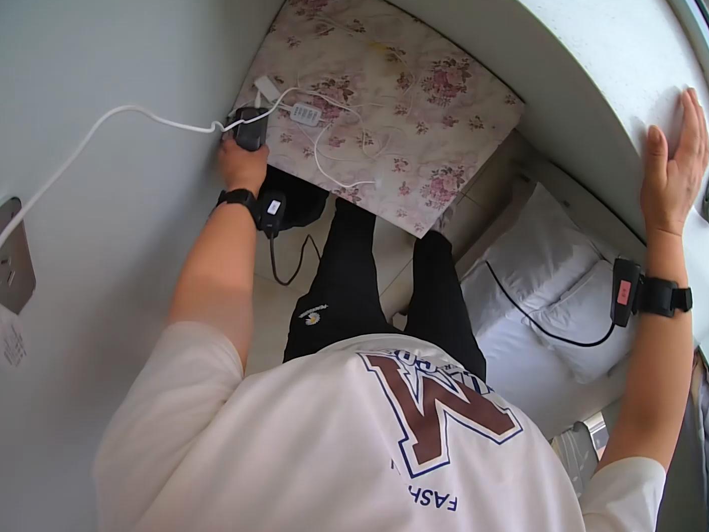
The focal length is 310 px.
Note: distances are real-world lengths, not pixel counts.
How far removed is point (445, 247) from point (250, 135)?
2.243ft

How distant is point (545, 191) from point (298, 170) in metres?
0.703

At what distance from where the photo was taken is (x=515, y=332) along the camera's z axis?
0.860m

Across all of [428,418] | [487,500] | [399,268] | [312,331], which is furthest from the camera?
[399,268]

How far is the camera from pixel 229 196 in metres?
0.401

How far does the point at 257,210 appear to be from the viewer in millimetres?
419

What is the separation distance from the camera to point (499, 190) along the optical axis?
3.319 feet

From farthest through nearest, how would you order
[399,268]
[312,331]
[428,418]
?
[399,268], [312,331], [428,418]

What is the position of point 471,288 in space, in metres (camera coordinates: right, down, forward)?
(0.391, 0.070, 0.981)

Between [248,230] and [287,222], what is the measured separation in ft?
1.664

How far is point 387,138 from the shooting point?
0.554m

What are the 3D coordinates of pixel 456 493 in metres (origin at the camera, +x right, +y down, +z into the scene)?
(0.071, 0.150, 0.157)

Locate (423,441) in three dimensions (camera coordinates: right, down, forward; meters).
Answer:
(0.051, 0.124, 0.190)

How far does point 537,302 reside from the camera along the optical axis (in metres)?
0.781

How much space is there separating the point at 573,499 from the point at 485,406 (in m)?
0.123

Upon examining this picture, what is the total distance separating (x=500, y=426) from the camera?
209 mm

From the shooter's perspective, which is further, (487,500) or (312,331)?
(312,331)

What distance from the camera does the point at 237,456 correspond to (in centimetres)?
14.9

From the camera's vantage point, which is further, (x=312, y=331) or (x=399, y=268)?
(x=399, y=268)

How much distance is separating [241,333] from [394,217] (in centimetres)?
45.6

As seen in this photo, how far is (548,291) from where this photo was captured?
750 mm

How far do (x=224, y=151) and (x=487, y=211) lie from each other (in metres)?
0.927

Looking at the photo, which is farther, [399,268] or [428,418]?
[399,268]
